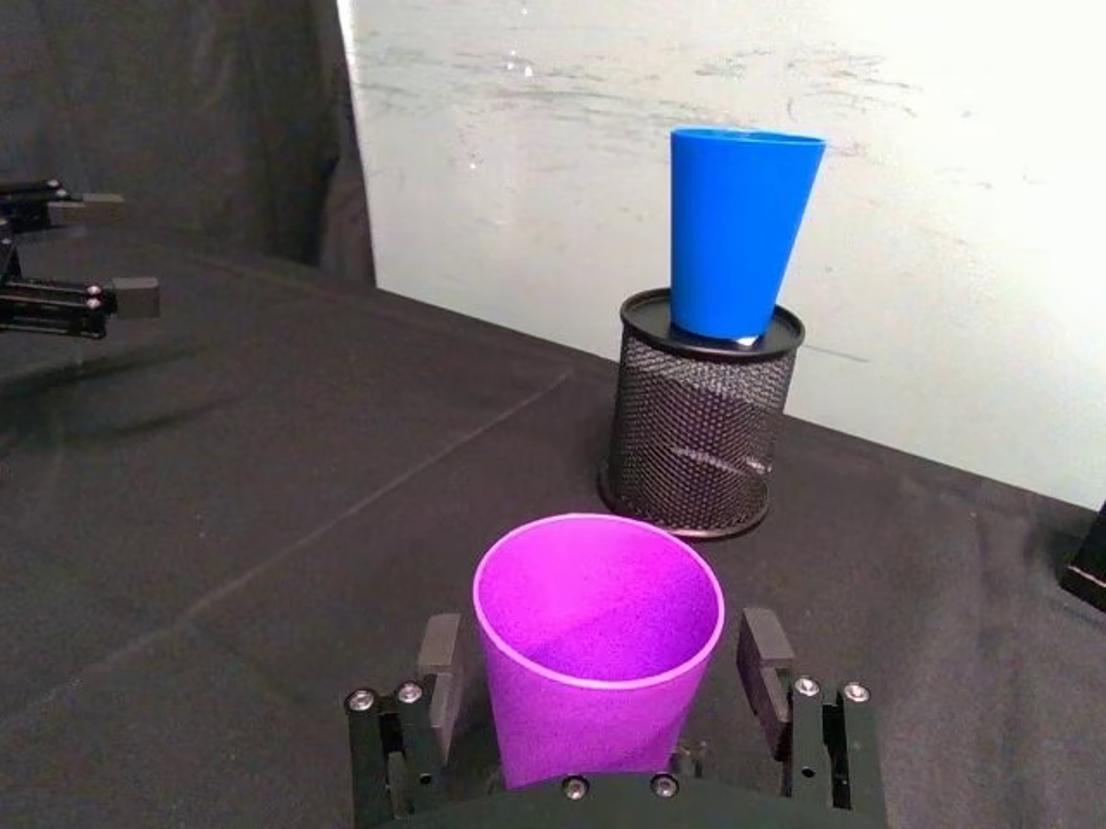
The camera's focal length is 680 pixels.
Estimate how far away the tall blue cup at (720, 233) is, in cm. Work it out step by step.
Actual span ≈ 5.0 cm
Opposite edges: (673, 233), (797, 233)
Span in pixels = 797 − 673 = 124 px
Depth = focal length × actual span ÷ span in pixels = 680 × 5.0 ÷ 124 = 27.4 cm
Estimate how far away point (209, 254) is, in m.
0.703
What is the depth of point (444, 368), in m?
0.485
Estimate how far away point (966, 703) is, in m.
0.248
